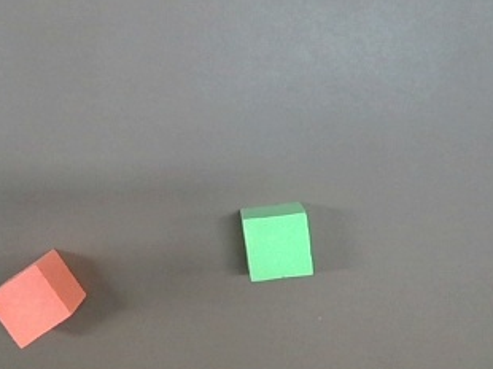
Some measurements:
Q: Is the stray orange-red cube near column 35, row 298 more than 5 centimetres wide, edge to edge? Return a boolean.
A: true
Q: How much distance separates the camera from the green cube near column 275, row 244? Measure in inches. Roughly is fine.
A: I'd estimate 22 inches.
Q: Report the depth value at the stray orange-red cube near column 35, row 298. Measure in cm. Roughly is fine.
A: That's 58 centimetres.
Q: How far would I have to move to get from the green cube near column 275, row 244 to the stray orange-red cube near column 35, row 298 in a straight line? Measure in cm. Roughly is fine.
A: It comes to 23 centimetres.
